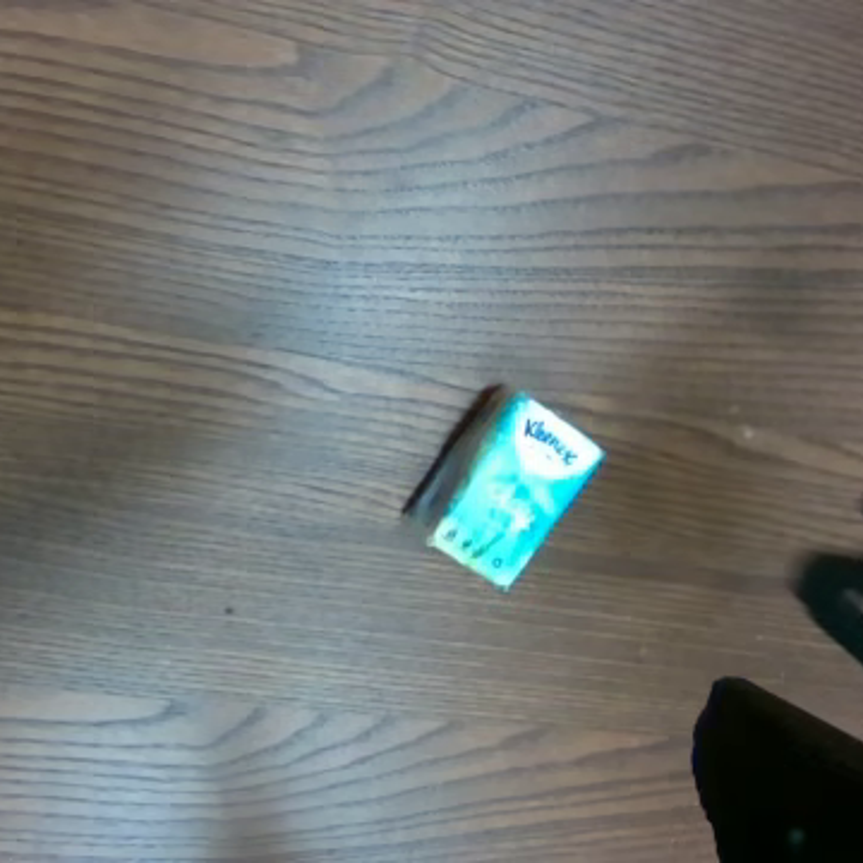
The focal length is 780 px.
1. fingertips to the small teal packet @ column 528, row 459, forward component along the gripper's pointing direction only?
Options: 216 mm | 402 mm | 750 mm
216 mm
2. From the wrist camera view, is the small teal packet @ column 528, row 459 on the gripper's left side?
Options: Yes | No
No
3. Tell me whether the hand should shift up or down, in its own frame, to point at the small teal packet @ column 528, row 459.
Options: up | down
down
